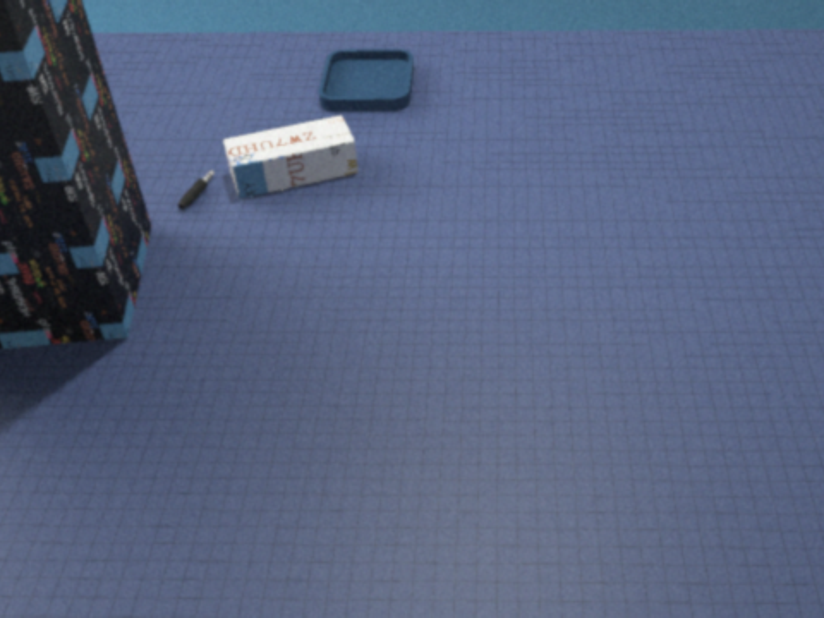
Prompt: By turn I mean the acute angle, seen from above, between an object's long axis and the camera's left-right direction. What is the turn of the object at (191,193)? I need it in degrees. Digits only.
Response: 69

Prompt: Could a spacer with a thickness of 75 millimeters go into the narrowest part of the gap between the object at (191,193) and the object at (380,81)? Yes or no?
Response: Yes.

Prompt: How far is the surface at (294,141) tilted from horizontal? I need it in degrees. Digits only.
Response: 0

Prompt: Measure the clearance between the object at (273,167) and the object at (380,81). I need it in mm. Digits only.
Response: 48

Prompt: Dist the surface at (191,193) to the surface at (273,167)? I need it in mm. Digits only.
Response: 58

